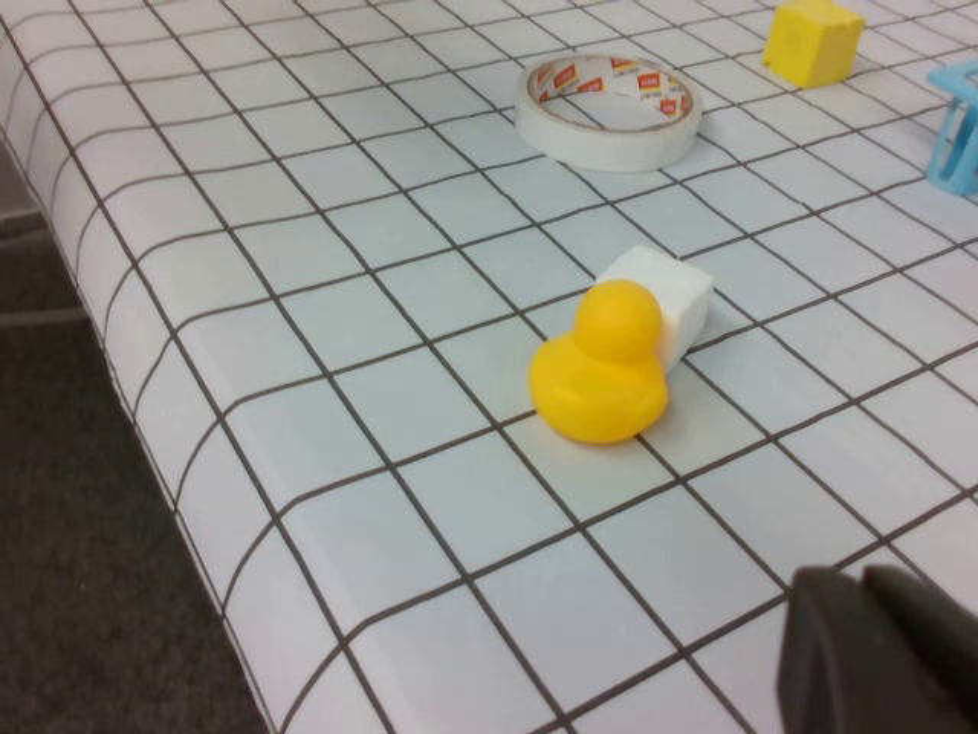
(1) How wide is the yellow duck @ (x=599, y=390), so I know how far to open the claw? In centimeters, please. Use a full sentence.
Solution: The yellow duck @ (x=599, y=390) measures 4.1 cm across.
